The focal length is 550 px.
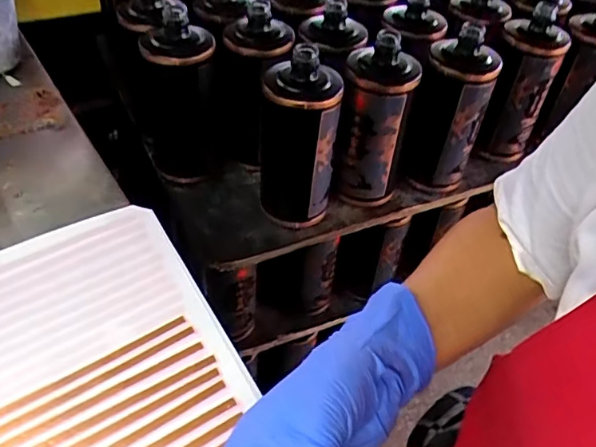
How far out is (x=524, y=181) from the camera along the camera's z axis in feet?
1.14

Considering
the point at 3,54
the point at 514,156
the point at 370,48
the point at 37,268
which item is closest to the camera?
the point at 37,268

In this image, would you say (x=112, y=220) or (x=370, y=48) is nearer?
(x=112, y=220)

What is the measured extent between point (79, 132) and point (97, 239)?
173 millimetres

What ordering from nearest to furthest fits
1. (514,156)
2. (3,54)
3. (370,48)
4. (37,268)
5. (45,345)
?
(45,345) → (37,268) → (370,48) → (3,54) → (514,156)

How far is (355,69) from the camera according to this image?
0.56 m

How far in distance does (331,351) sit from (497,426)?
0.12 m

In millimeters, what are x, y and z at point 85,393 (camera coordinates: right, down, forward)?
(-142, 114, 365)

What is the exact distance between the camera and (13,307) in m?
0.42

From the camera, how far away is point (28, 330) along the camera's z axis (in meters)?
0.40

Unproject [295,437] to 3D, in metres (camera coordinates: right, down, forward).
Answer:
(-0.001, 0.096, 0.246)

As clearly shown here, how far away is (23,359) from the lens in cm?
38.4

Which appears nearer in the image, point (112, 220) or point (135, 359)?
point (135, 359)

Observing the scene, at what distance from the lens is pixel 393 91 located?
0.56 metres

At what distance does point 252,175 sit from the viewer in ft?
2.27

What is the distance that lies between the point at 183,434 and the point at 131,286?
13.1cm

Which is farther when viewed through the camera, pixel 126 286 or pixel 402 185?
pixel 402 185

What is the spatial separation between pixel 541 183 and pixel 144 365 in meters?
0.28

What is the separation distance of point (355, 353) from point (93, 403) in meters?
0.19

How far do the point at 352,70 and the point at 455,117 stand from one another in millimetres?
138

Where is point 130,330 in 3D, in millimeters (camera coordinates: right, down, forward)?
(-122, 78, 398)

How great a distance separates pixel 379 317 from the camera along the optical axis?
30.1 cm

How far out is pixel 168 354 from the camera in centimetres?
38.5
